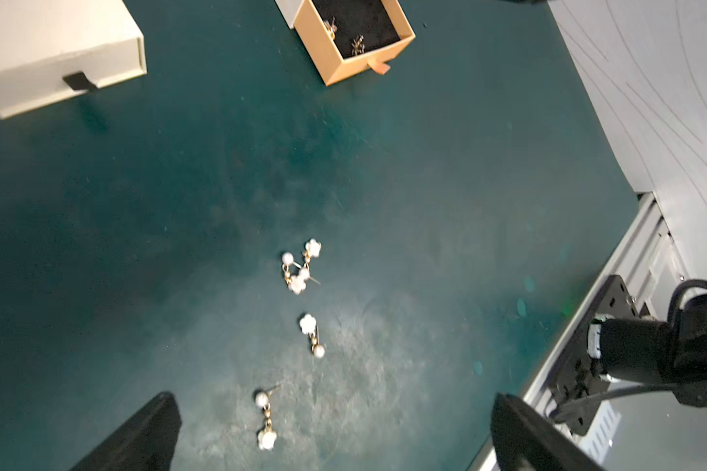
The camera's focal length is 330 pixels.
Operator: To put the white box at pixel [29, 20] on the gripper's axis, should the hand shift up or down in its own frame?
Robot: up
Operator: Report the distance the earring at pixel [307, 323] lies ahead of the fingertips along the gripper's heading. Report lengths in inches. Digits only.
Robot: 4.5
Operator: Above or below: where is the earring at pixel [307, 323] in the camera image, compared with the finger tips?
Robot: Above.
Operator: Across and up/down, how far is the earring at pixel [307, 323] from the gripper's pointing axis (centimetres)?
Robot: 2.2 left, 6.8 down
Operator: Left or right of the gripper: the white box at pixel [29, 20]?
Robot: left
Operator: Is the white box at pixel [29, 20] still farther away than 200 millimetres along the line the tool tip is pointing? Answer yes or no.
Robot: No.
